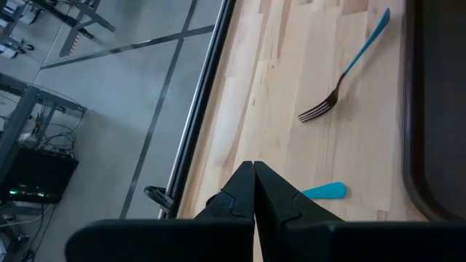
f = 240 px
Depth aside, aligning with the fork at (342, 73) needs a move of 0.15 m right and 0.02 m up.
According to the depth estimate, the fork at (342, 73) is 0.35 m from the camera.
